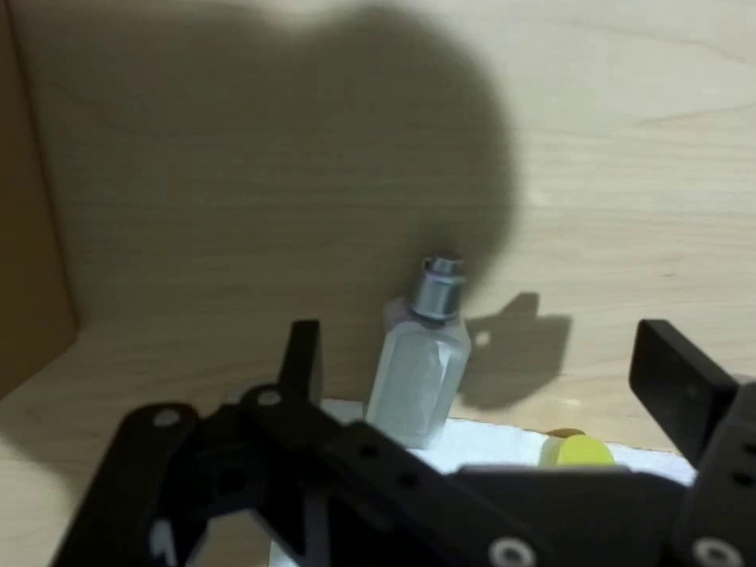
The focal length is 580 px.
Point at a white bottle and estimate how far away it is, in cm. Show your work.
Pixel: (426, 347)
Endpoints: (384, 342), (467, 357)
Size in the image = √((467 − 384)² + (357 − 342)²) = 84 px
True size ≈ 3.0 cm
Depth = focal length × true size ÷ size in the image = 580 × 3.0 ÷ 84 = 20.7 cm
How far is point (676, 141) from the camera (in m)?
0.192
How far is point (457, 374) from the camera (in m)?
0.208
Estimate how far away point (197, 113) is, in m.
0.184
